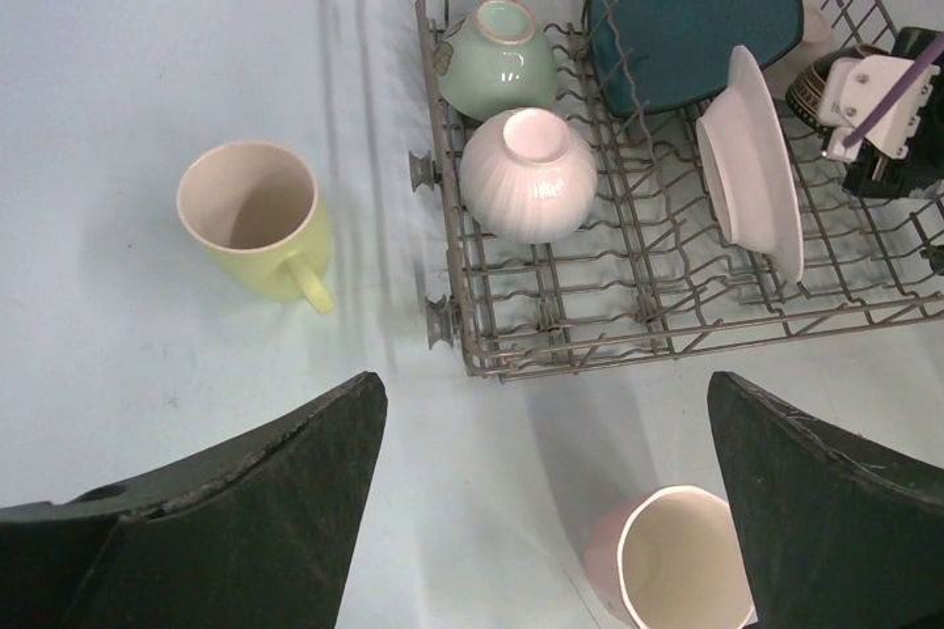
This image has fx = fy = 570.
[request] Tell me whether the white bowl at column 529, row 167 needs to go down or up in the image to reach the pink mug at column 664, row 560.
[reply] down
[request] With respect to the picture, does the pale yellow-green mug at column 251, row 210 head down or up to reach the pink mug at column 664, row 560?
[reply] down
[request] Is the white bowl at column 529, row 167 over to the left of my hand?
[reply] yes
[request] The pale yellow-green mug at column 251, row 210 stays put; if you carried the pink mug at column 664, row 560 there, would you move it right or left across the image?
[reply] left
